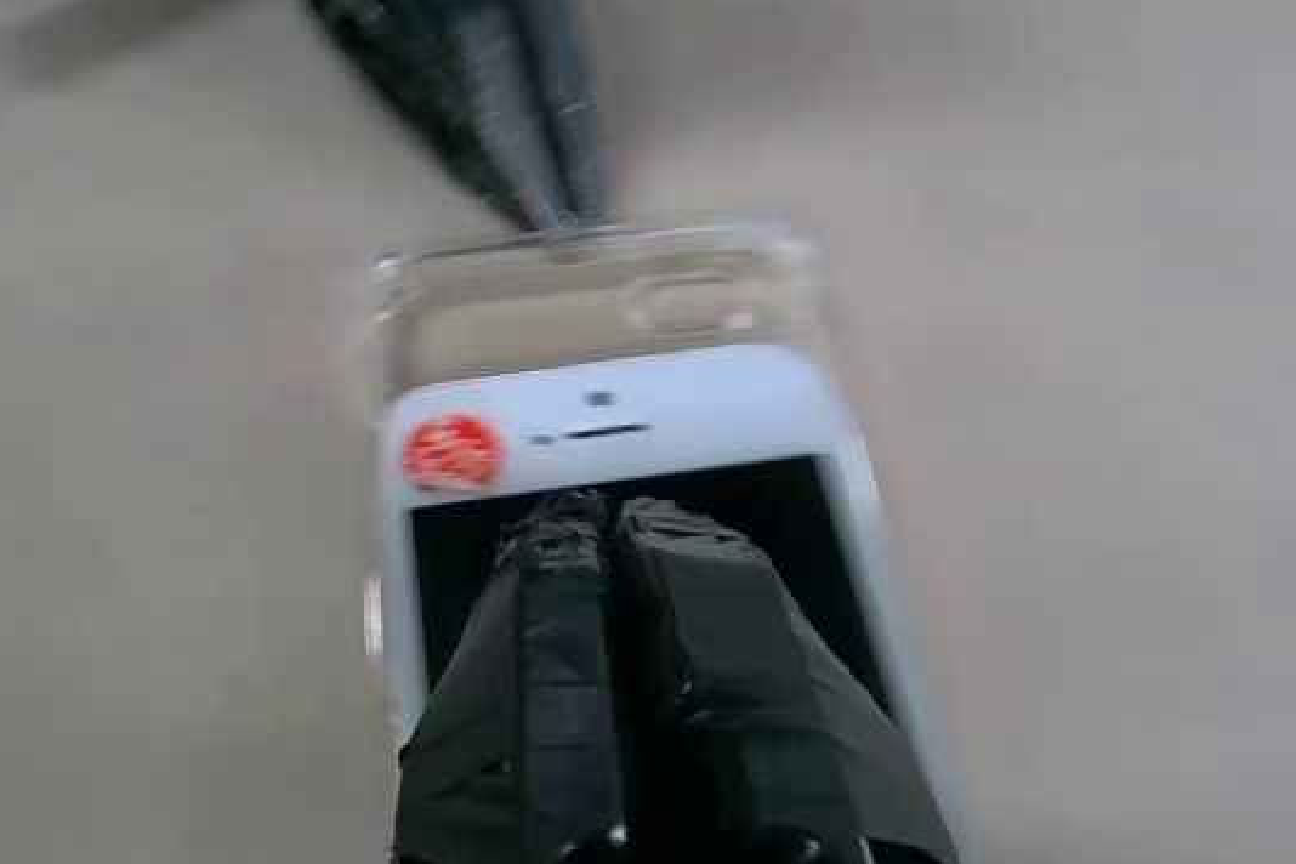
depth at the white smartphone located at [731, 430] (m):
0.11
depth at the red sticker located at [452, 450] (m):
0.11
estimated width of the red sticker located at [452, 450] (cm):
1
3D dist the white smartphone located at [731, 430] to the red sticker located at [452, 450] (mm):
33
